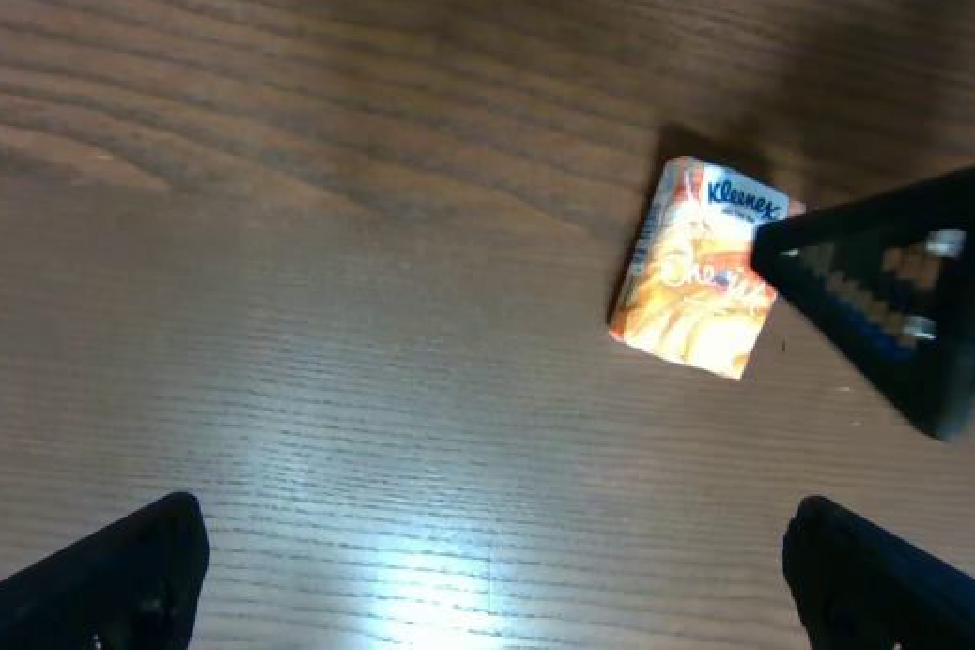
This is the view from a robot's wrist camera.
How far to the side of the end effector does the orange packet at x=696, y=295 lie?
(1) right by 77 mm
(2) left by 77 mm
1
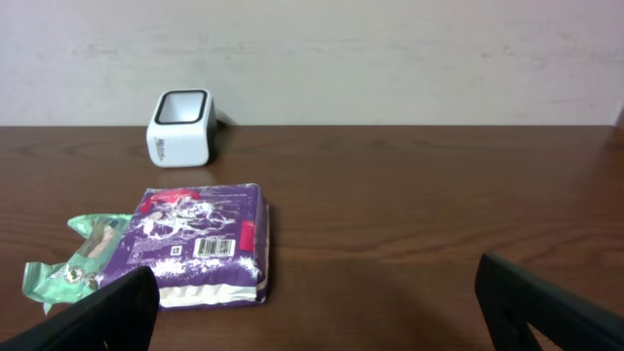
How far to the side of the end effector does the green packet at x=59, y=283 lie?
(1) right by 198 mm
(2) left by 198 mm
2
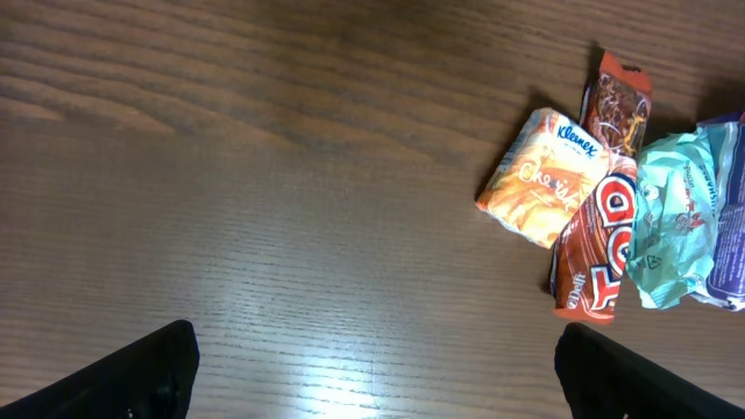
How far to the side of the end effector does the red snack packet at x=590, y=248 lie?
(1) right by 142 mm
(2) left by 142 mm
1
